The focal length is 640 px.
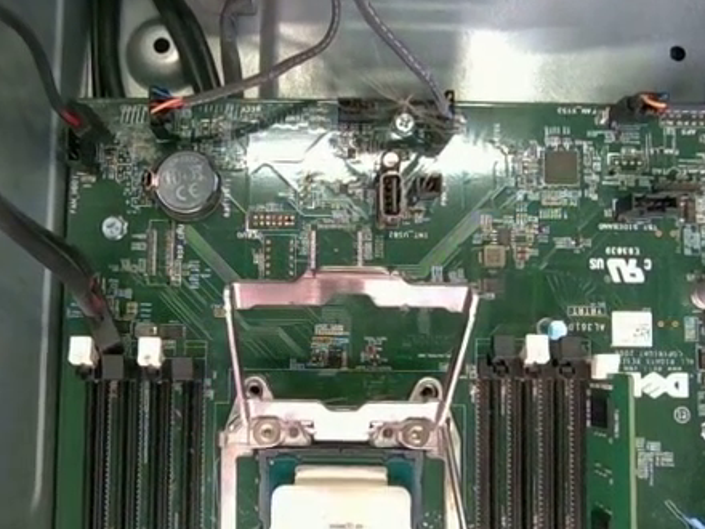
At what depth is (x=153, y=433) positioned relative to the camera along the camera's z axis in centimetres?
19.3

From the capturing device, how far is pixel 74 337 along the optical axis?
181mm

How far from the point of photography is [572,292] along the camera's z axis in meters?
0.210

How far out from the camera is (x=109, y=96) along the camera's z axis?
22.5cm

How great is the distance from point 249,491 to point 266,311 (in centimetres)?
5.7

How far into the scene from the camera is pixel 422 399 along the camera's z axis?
202mm

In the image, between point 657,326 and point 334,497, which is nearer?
point 334,497

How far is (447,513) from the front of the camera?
0.196 m

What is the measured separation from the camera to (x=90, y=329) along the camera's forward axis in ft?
0.587

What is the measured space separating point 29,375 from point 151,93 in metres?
0.093

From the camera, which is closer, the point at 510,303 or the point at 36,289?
the point at 36,289

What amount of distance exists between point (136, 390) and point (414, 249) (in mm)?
100

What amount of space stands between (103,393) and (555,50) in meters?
0.196

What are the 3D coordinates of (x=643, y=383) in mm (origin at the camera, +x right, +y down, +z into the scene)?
(94, 39, 207)

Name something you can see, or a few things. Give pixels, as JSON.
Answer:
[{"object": "cpu cover", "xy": [350, 290]}]

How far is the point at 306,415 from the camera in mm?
194

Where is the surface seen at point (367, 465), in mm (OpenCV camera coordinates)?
(5, 62, 193)
